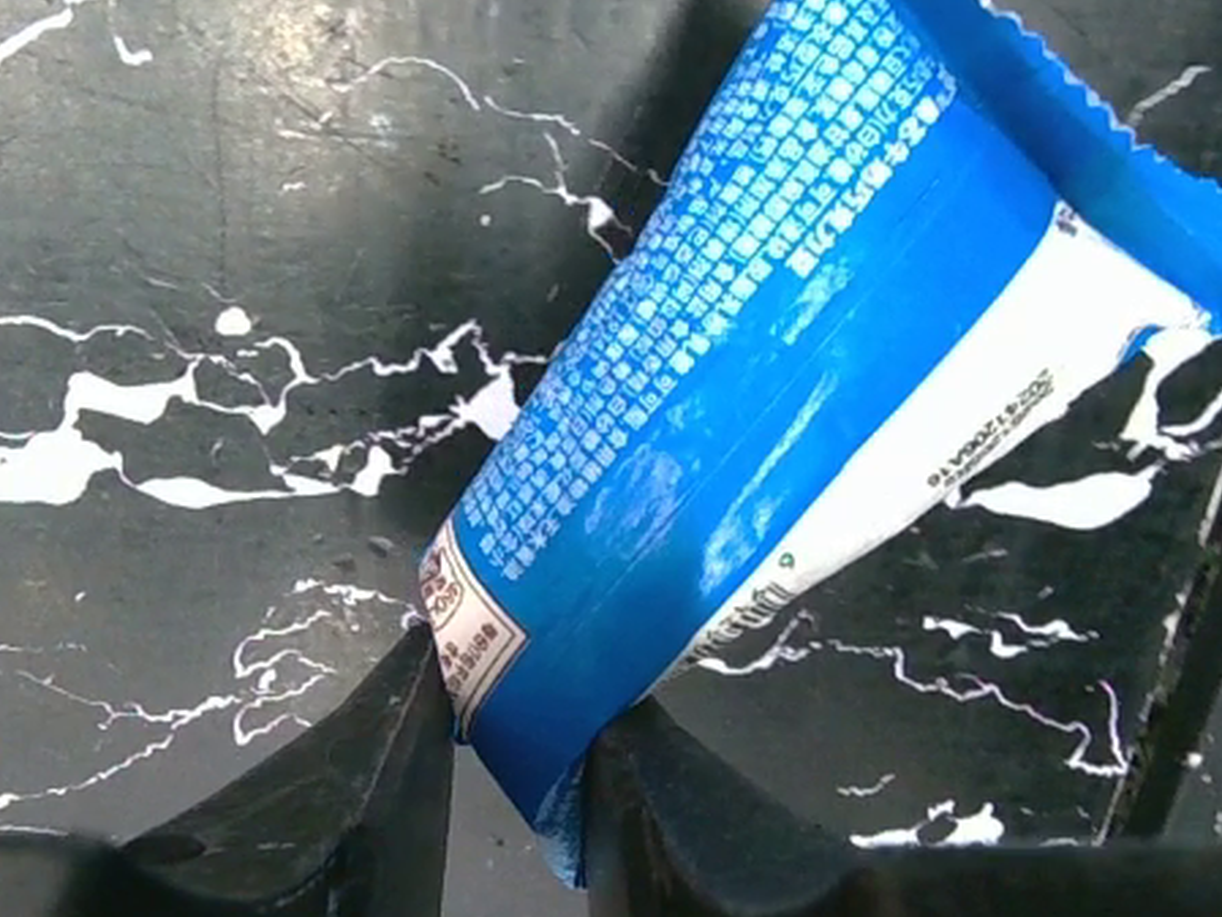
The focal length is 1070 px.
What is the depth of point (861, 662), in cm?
17.0
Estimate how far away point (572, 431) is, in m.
0.110
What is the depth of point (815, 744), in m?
0.177
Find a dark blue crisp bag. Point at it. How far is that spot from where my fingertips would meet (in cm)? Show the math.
Where the fingertips would meet: pixel (513, 663), depth ≈ 14.9 cm
Dark blue crisp bag: pixel (913, 240), depth ≈ 9.9 cm
Forward = object depth − fingertip depth = 9.9 − 14.9 = -5.0 cm
Right of the fingertips ≈ 3.8 cm
Down from the fingertips ≈ -4.6 cm
Total distance = √(forward² + right² + down²) = √((-5.0)² + 3.8² + (-4.6)²) = 7.8 cm
